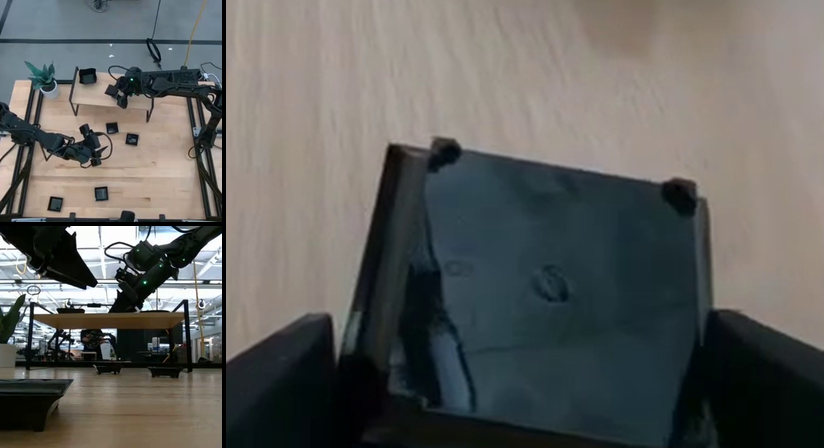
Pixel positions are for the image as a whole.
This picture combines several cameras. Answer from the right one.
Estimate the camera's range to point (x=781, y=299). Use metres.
About 0.124 m

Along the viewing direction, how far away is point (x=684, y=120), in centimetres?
About 14.2 cm

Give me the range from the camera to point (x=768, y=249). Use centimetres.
About 12.9 cm

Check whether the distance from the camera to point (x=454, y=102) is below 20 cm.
Yes

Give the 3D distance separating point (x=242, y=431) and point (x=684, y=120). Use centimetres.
About 10.3 cm

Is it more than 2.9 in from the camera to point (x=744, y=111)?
Yes

